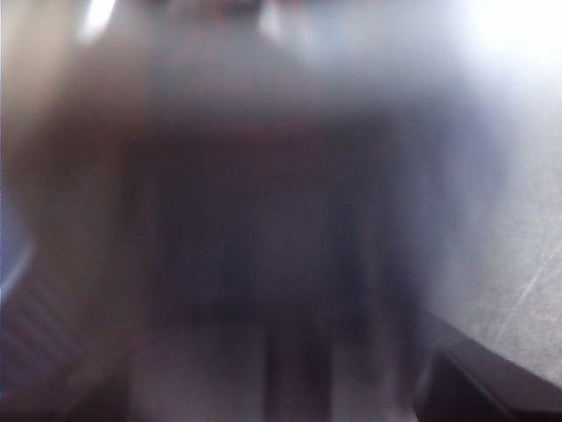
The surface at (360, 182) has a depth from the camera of 19.2cm.
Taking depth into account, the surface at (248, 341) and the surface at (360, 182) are 9.4cm apart.
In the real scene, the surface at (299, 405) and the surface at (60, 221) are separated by 12.2cm, point to point.
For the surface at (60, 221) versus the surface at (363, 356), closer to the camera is the surface at (363, 356).
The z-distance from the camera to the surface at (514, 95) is 30.8cm.
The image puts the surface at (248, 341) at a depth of 13.8cm.
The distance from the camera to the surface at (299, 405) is 12.7cm.
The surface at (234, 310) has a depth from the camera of 14.4cm.
